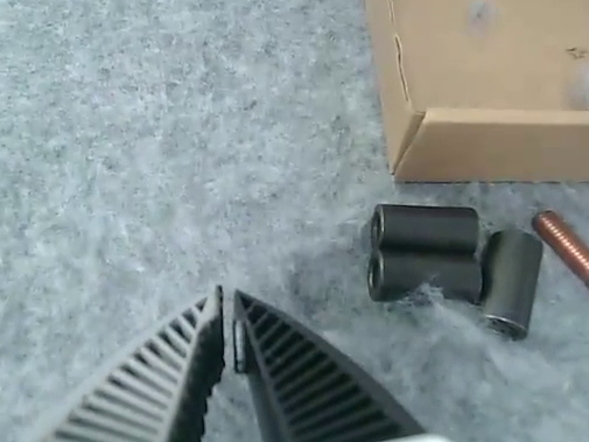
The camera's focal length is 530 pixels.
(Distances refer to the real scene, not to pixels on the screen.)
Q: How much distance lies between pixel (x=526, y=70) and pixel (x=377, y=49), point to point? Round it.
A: They're about 7 centimetres apart.
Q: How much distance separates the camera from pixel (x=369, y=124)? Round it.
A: Around 21 centimetres.
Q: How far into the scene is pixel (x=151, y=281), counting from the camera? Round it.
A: Its depth is about 18 centimetres.
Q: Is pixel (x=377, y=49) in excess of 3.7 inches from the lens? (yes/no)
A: yes
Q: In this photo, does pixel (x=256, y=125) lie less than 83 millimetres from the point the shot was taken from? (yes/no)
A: no
